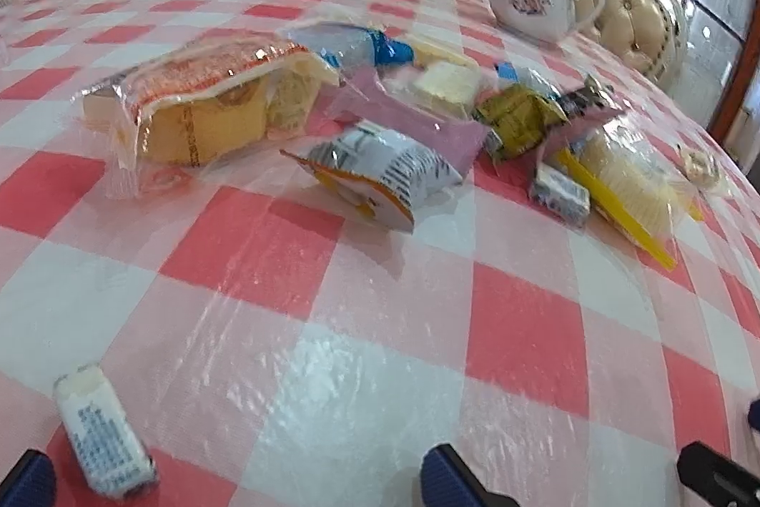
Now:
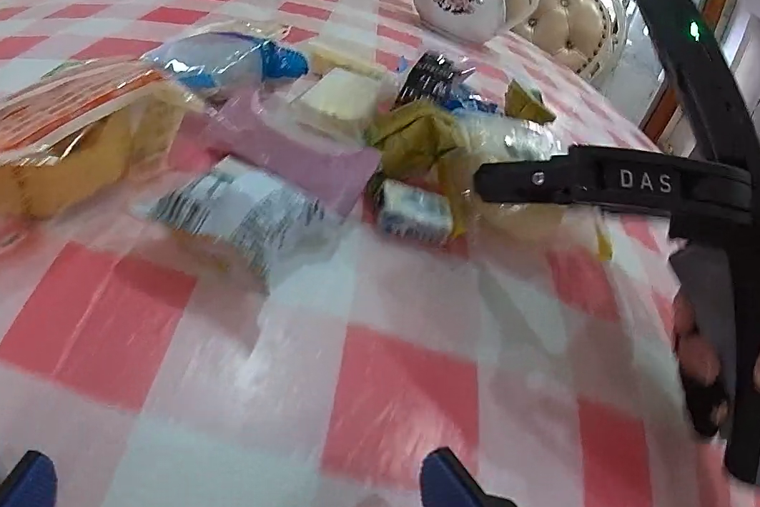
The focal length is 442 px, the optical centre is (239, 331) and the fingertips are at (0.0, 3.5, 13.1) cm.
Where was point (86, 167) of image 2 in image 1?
[240, 121]
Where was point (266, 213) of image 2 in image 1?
[406, 163]
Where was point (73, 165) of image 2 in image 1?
[231, 117]
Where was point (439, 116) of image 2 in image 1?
[541, 96]
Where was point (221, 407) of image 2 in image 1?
[378, 319]
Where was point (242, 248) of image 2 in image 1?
[390, 189]
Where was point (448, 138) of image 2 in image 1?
[553, 114]
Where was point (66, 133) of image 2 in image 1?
[230, 85]
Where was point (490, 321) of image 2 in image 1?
[589, 274]
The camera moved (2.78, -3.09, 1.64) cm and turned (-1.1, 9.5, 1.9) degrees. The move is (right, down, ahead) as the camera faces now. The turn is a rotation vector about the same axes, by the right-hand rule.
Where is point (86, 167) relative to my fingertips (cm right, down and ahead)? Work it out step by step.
Same point in image 1: (240, 121)
Lens distortion: too large to triangulate
Depth by eye: about 15.5 cm
Right of the camera: about -5.9 cm
Down from the camera: about -6.3 cm
Offset = (right, down, depth) - fingertips = (-5.9, -6.3, 15.5) - (0.0, 3.5, 13.1) = (-5.9, -9.8, 2.4) cm
Would the fingertips close on that exact spot? no
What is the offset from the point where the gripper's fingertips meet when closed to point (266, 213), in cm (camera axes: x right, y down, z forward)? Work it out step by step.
Same point in image 1: (406, 163)
Lens distortion: too large to triangulate
Depth by eye: about 14.6 cm
Right of the camera = (x - centre x) * depth / focal length = (266 - 239) * 14.6 / 442 = 0.9 cm
Down from the camera = (y - centre y) * depth / focal length = (213 - 331) * 14.6 / 442 = -3.9 cm
Offset = (right, down, depth) - fingertips = (0.9, -3.9, 14.6) - (0.0, 3.5, 13.1) = (0.9, -7.4, 1.5) cm
Would the fingertips close on that exact spot? no
